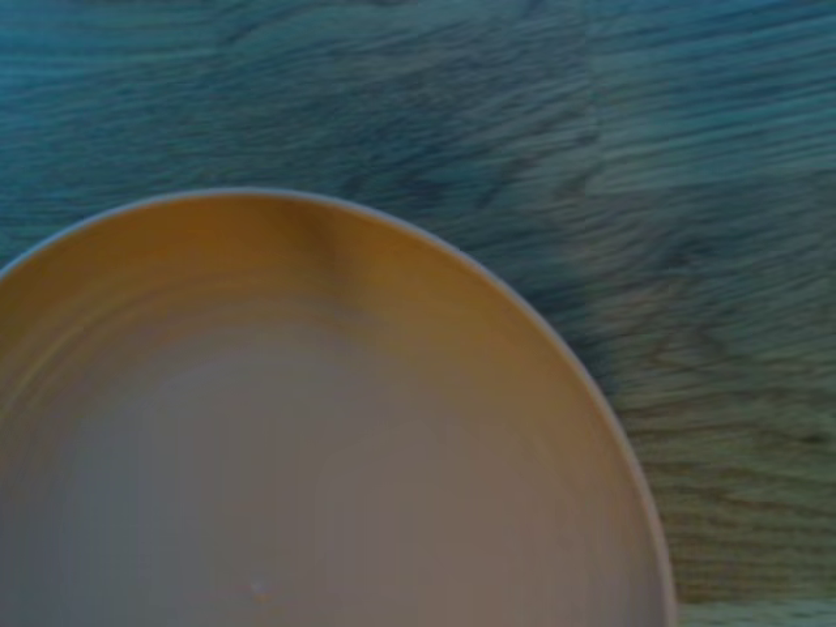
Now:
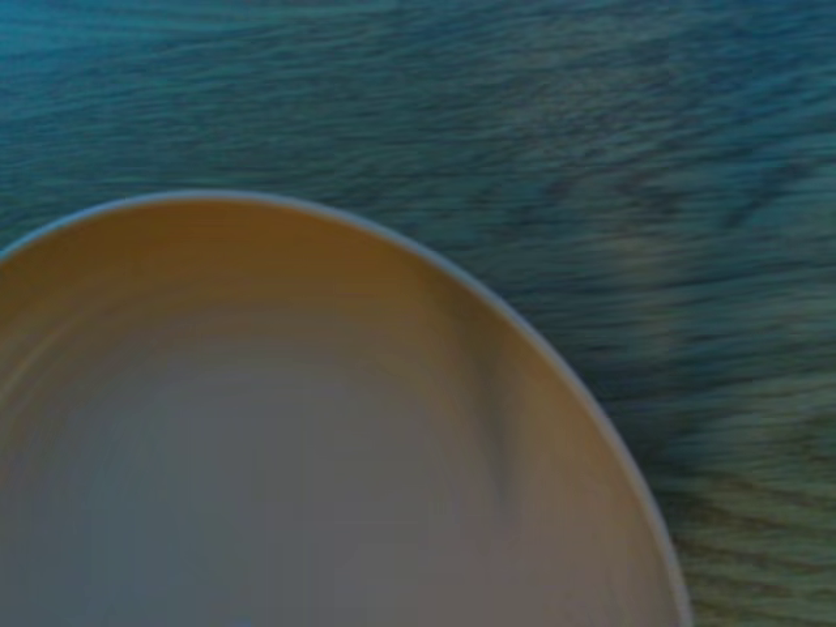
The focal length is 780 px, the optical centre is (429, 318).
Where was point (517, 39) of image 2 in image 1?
[311, 73]
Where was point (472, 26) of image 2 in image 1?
[276, 64]
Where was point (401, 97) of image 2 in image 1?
[223, 120]
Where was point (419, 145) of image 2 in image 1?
[238, 157]
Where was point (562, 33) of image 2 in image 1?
[345, 67]
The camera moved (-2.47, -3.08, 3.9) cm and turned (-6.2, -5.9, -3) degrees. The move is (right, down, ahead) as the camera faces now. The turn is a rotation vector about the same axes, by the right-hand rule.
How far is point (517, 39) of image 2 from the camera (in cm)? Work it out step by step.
Match in image 1: (311, 73)
Lens distortion: small
Without the rotation = (311, 73) rotated by (6.2, 5.9, 3) degrees = (405, -25)
Shift in x = 405 − 517 = -112 px
Pixels from centre = 405 − 429 = -24 px
Depth = (focal length × move right − pixels from centre × move ahead) / shift = (780 × (-2.47) − (-24) × 3.9) / (-112) = (-1926.6 − (-93.6)) / (-112) = -1833 / (-112) = 16.4 cm
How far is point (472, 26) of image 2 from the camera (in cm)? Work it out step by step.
Match in image 1: (276, 64)
Lens distortion: small
Without the rotation = (276, 64) rotated by (6.2, 5.9, 3) degrees = (369, -35)
Shift in x = 369 − 472 = -103 px
Pixels from centre = 369 − 429 = -60 px
Depth = (focal length × move right − pixels from centre × move ahead) / shift = (780 × (-2.47) − (-60) × 3.9) / (-103) = (-1926.6 − (-234)) / (-103) = -1692.6 / (-103) = 16.4 cm
